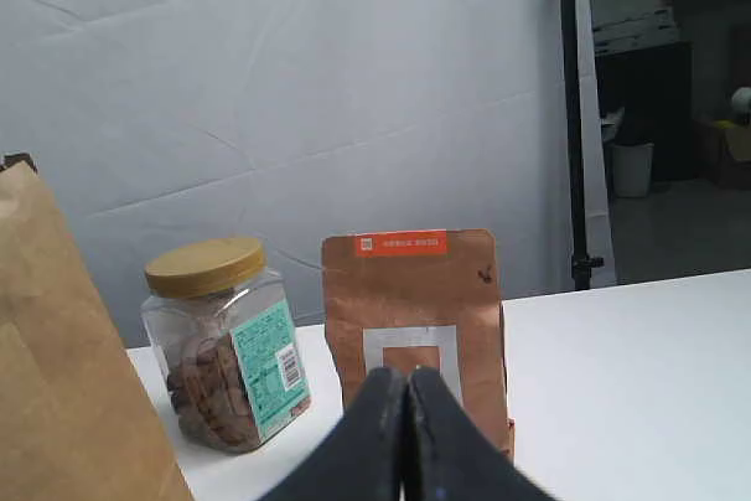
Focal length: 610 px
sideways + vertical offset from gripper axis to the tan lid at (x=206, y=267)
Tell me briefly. Go 14.8 centimeters left and 9.3 centimeters down.
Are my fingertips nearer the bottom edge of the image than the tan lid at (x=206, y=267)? Yes.
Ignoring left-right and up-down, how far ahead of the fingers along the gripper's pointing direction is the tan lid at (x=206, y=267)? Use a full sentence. The gripper's remaining advance to be level with the tan lid at (x=206, y=267) is 35.8 centimeters.
